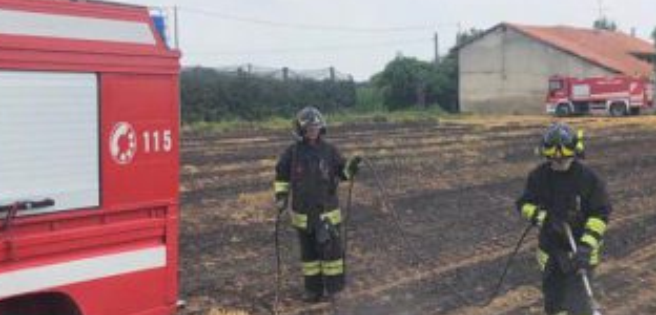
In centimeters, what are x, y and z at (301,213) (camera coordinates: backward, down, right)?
(-976, 50, -24)

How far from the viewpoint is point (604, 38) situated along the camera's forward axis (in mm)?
81488

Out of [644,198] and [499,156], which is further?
[499,156]

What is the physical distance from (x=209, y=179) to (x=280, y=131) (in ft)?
63.8

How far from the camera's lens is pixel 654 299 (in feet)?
33.1

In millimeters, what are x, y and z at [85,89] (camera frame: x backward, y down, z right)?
(-5311, -336, -1191)

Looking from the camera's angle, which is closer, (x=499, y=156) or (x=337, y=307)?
(x=337, y=307)

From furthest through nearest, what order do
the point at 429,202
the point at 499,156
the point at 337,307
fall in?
the point at 499,156 → the point at 429,202 → the point at 337,307

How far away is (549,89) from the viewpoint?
198 feet

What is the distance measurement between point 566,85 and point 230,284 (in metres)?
50.7

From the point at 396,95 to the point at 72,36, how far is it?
62.3 metres

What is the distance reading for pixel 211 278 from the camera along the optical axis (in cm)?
1071

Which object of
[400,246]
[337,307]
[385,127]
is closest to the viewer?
[337,307]

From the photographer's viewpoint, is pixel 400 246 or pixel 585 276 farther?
pixel 400 246

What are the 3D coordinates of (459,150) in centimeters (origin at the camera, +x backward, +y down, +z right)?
(-2986, -19, 355)

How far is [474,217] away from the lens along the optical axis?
1595 cm

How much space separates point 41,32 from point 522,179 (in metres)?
17.6

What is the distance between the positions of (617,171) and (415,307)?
1570cm

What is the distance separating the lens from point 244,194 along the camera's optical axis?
1811cm

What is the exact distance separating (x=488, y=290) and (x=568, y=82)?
50025 mm

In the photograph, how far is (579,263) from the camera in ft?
25.0

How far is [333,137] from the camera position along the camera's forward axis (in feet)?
125

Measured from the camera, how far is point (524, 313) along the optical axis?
937 cm
